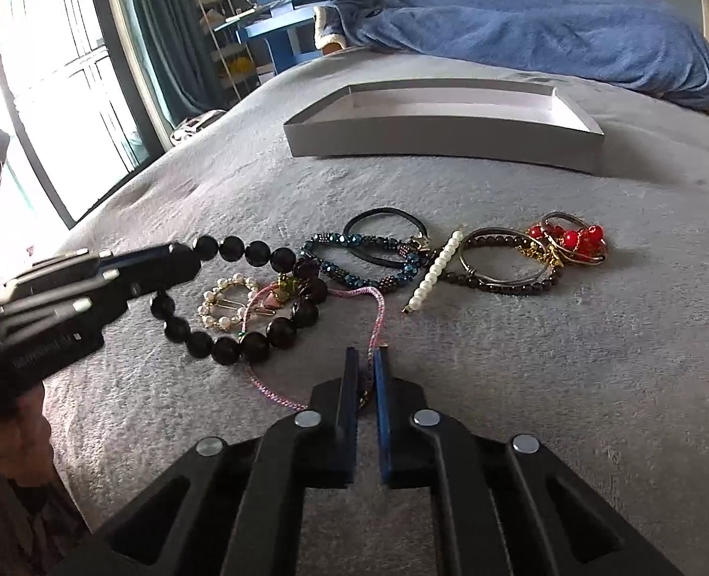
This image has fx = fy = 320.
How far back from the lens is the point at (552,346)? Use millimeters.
113 millimeters
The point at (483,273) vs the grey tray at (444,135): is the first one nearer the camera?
yes
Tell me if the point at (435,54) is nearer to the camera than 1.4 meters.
yes
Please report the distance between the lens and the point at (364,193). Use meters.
0.22 meters
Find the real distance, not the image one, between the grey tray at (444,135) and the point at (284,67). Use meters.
1.91 meters
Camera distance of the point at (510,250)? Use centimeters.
16 centimeters
